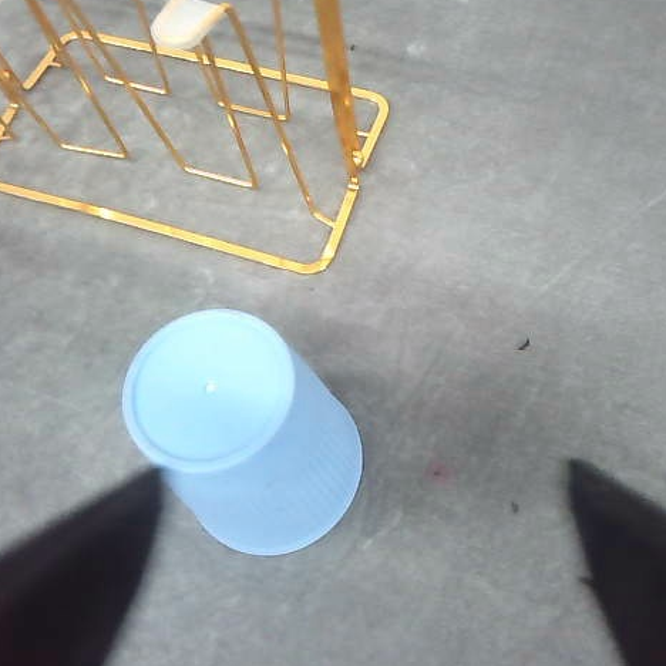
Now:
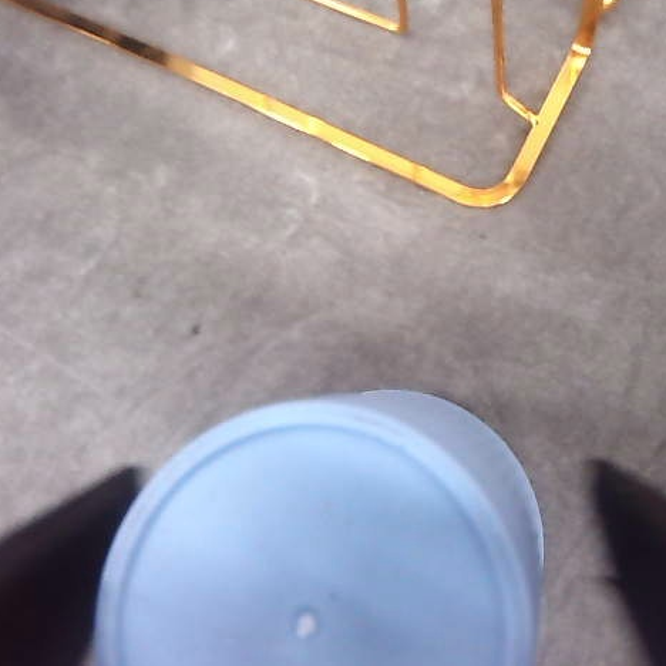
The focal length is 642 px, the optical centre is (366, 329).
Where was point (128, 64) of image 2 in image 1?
[88, 221]
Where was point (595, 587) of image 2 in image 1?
[393, 466]
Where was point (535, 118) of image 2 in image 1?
[334, 224]
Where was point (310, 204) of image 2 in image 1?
[209, 284]
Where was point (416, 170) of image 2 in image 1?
[270, 258]
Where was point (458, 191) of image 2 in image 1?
[296, 266]
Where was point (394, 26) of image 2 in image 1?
[250, 184]
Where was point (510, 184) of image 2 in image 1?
[324, 259]
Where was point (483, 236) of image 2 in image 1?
[311, 289]
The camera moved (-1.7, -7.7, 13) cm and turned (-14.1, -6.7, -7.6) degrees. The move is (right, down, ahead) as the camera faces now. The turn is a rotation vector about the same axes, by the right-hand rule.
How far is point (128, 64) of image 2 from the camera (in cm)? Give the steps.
Same point in image 1: (88, 221)
Lens distortion: small
Corrected for the turn = (88, 221) rotated by (14.1, 6.7, 7.6) degrees = (183, 23)
Shift in x = 183 - 128 = 55 px
Pixels from centre = 183 - 366 = -183 px
Depth = (focal length * move right - pixels from centre * move ahead) / shift = (642 * (-1.7) - (-183) * 13) / 55 = (-1091.4 - (-2379)) / 55 = 1287.6 / 55 = 23.4 cm
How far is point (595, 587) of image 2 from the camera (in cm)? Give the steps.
Same point in image 1: (393, 466)
Lens distortion: small
Corrected for the turn = (393, 466) rotated by (14.1, 6.7, 7.6) degrees = (460, 314)
Shift in y = 314 - 587 = -273 px
Pixels from centre = 314 - 329 = -15 px
Depth = (focal length * move down - pixels from centre * move ahead) / shift = (642 * (-7.7) - (-15) * 13) / (-273) = (-4943.4 - (-195)) / (-273) = -4748.4 / (-273) = 17.4 cm
